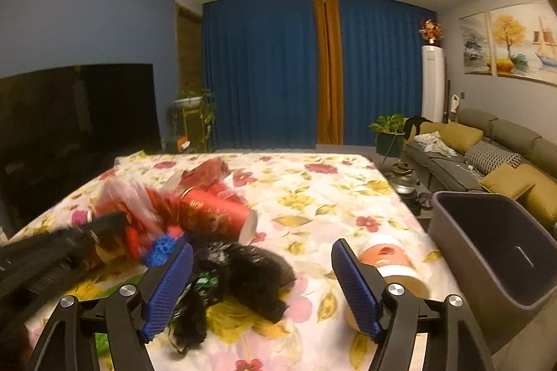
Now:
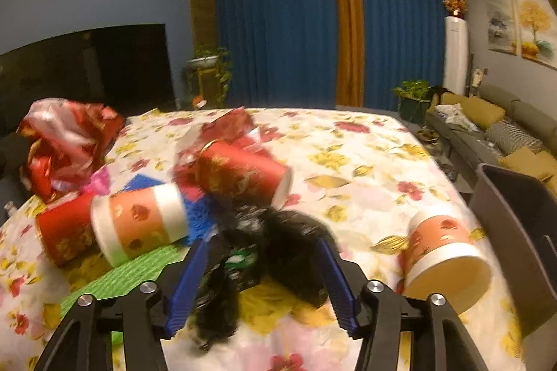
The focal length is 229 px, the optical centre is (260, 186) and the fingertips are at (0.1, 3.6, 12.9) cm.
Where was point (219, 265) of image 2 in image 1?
[191, 284]
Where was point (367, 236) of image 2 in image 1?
[322, 265]
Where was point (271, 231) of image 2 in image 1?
[234, 261]
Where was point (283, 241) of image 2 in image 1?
[244, 269]
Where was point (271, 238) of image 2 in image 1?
[235, 267]
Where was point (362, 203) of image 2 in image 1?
[321, 238]
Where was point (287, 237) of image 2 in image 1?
[245, 266]
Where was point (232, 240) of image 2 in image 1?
[204, 268]
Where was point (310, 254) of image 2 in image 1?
[267, 280]
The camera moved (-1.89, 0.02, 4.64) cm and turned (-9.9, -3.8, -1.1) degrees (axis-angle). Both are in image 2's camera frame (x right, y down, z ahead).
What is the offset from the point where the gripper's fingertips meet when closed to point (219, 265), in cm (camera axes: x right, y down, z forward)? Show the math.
Match in image 1: (191, 284)
Lens distortion: too large to triangulate
Depth by eye ~ 12.9 cm
Right of the camera ~ -2.4 cm
Down from the camera ~ 4.6 cm
Offset = (right, down, depth) - fingertips = (-2.4, 4.6, 12.9) - (0.1, 3.6, 12.9) = (-2.5, 1.0, 0.0) cm
Between the fingers? maybe
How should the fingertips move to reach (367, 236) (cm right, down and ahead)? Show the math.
Match in image 1: (322, 265)
Lens distortion: too large to triangulate
Depth by eye ~ 20.3 cm
Right of the camera ~ 10.4 cm
Down from the camera ~ 4.8 cm
Offset = (right, down, depth) - fingertips = (10.4, 4.8, 20.3) - (0.1, 3.6, 12.9) = (10.3, 1.2, 7.4) cm
Between the fingers? no
